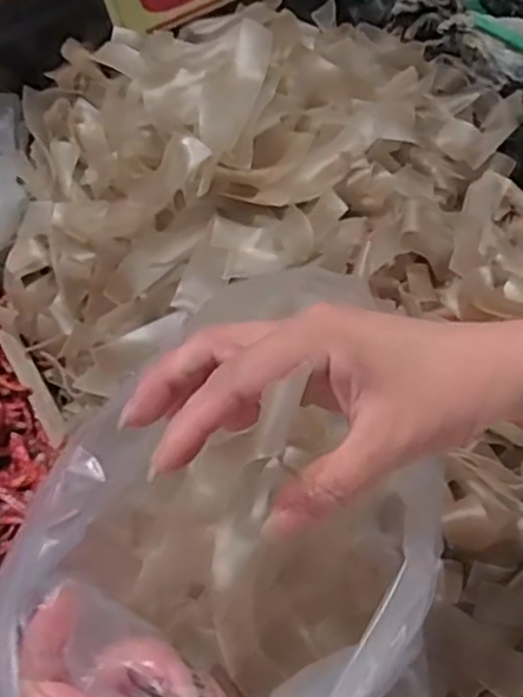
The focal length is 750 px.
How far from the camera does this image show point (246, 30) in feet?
1.629

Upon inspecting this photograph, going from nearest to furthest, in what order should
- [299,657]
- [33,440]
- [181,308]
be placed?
[299,657] → [181,308] → [33,440]

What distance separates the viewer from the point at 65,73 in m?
0.577

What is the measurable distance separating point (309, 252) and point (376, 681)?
272 millimetres

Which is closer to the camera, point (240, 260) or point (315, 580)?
point (315, 580)

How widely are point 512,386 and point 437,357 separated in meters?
0.031

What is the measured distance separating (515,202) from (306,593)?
14.50 inches

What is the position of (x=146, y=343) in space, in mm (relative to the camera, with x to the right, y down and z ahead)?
(-70, -3, 480)

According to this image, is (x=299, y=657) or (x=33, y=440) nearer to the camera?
(x=299, y=657)

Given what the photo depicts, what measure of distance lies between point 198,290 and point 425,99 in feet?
0.815

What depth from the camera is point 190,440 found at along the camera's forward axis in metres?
0.266

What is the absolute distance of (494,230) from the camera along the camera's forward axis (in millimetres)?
554

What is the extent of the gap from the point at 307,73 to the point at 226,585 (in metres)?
0.357

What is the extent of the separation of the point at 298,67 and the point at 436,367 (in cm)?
32.7

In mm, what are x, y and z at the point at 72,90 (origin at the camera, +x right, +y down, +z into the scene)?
(-137, -191, 579)

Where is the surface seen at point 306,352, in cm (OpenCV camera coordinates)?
(1.7, 0.1, 26.7)

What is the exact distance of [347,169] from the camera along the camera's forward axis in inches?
19.50

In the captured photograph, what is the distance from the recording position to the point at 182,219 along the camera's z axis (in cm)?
49.8

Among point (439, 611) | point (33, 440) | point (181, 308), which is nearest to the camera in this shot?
point (439, 611)

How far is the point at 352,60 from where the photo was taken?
0.573 metres

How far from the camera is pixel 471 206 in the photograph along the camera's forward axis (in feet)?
1.839

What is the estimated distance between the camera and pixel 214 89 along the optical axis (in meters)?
0.482

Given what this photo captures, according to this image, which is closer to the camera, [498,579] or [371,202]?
[498,579]
